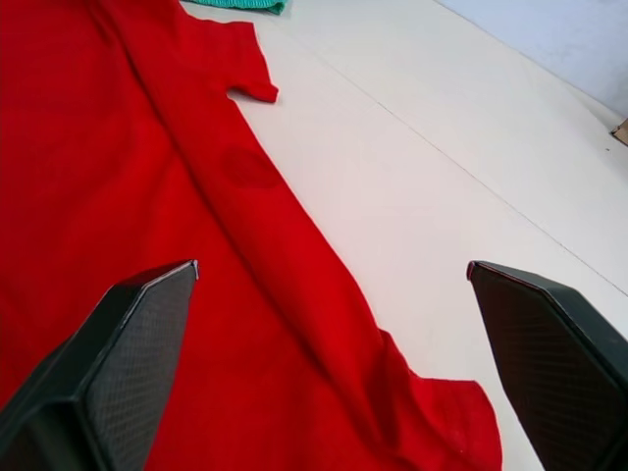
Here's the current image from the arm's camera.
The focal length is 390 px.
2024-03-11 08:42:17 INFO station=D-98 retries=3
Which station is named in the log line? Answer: D-98
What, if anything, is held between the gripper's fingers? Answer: Nothing is held between the gripper's fingers.
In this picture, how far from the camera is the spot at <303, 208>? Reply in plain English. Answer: Looks like 9.0 inches.
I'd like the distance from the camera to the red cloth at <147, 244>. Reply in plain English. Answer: It's about 7.4 inches away.
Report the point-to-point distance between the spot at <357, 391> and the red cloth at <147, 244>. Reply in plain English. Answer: My estimate is 4.7 inches.
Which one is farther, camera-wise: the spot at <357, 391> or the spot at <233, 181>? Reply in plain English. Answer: The spot at <233, 181>.
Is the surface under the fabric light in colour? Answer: Yes, the surface is white.
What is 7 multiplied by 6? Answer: 7 multiplied by 6 is 42.
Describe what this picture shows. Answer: A red piece of fabric lies spread on a white surface, with two dark gripper fingers at the lower edges and a bit of teal ribbed material at the top.
